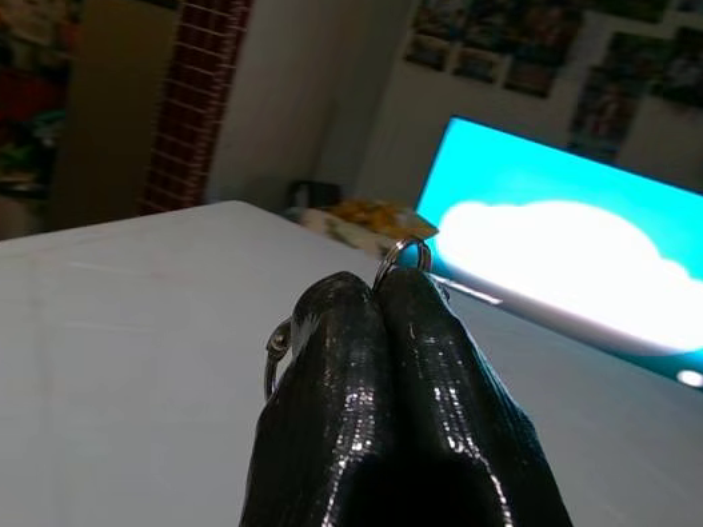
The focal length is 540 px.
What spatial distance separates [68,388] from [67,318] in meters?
0.085

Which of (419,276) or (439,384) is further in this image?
(419,276)

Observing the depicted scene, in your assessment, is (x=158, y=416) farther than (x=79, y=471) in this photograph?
Yes

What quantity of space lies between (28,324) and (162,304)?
0.107m

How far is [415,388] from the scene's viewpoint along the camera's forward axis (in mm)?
65

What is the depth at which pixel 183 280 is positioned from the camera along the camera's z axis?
495 mm

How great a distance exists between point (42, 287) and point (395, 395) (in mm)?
409

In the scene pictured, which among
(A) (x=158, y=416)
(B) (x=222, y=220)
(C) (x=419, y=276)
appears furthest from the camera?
(B) (x=222, y=220)

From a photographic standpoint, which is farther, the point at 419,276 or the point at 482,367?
the point at 419,276

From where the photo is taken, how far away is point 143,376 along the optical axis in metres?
0.337

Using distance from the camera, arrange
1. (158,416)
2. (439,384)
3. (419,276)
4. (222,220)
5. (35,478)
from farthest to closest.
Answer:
(222,220), (158,416), (35,478), (419,276), (439,384)

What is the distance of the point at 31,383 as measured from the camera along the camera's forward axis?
0.295 m

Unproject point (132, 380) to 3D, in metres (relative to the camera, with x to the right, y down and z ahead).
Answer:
(-0.136, 0.073, 0.329)

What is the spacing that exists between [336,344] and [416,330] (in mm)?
11

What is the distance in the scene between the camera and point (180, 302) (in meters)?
0.452

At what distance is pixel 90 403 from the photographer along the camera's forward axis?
0.296 m

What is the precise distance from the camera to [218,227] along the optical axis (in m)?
0.758

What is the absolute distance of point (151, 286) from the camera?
461mm

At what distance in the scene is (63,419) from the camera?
0.278 m

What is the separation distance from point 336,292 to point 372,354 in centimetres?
1.7

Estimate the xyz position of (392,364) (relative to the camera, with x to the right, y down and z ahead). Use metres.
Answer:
(0.005, 0.013, 0.070)

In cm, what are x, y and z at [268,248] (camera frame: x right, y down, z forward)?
(-11.4, -2.0, 74.2)
